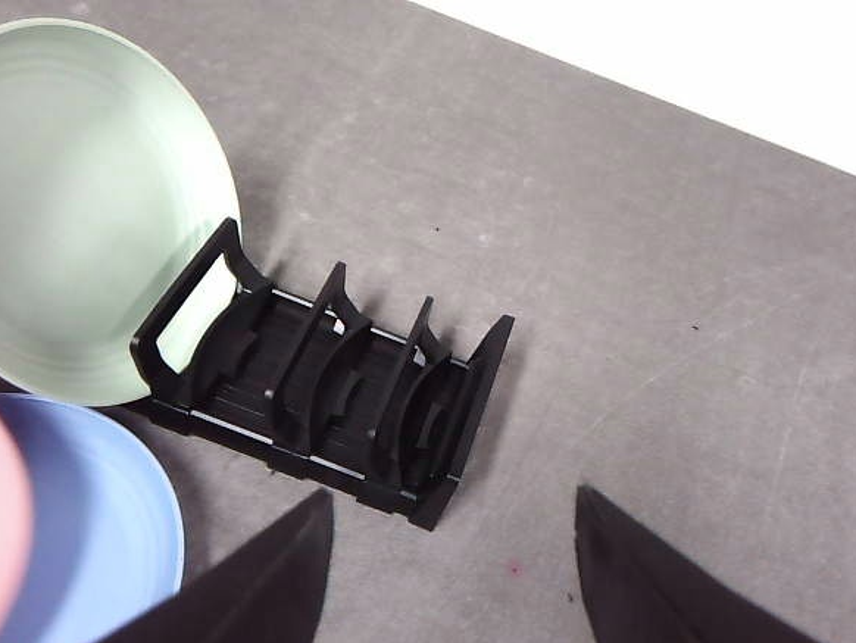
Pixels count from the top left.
gripper to the black dish rack @ (339, 384): go left or go right?
Left
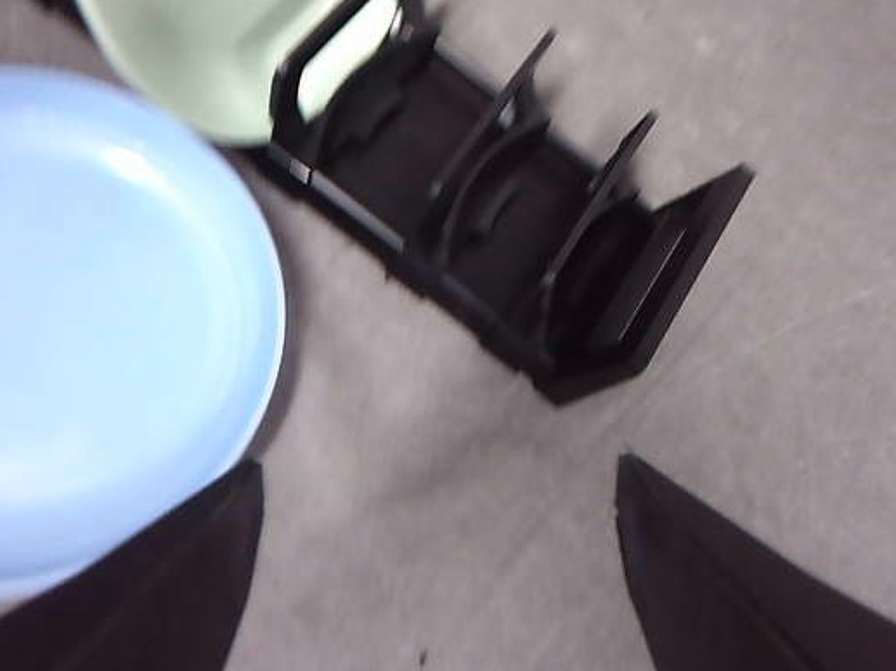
gripper to the blue plate @ (52, 316): go left or go right?
Left
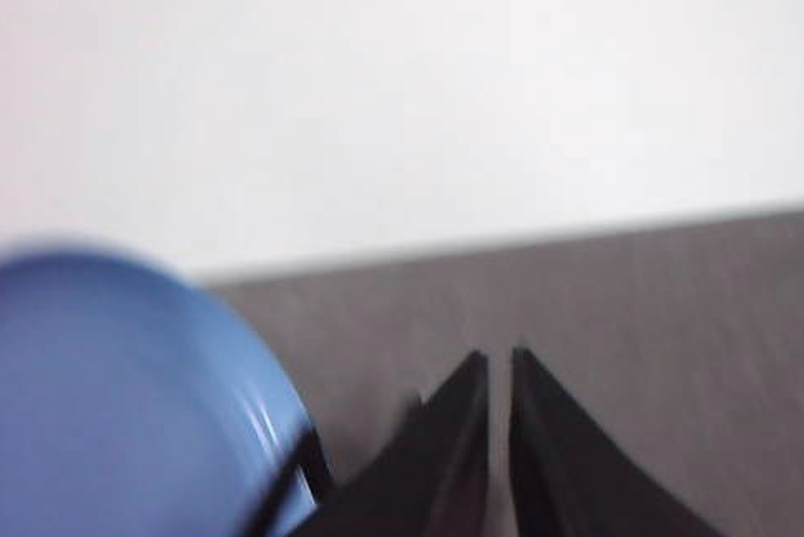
gripper to the blue plate @ (102, 414): go left or go right?
Left
